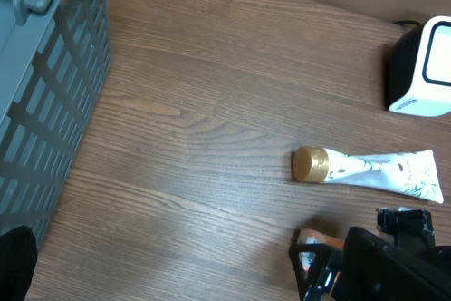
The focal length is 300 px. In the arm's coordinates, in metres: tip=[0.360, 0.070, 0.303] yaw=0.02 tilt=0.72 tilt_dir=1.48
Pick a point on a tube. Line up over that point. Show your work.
Tube: pixel (401, 173)
Going straight down, the gripper lands at: (161, 223)
Error right in the image ≈ 0.315 m
Error up in the image ≈ 0.066 m
Image right, in the arm's axes = (cos(yaw), sin(yaw)) = (cos(0.02), sin(0.02)) = (1.000, 0.020)
Image up, in the arm's axes = (-sin(yaw), cos(yaw)) = (-0.020, 1.000)
Move = error right × image right + error up × image up = 0.315 × (1.000, 0.020) + 0.066 × (-0.020, 1.000) = (0.314, 0.072) m
Target = tip + move = (0.360, 0.070) + (0.314, 0.072) = (0.674, 0.142) m
Distance to move = √(0.314² + 0.072²) = 0.322 m
Lined up before the move (within 0.02 m)? 0.322 ≥ 0.02, so no
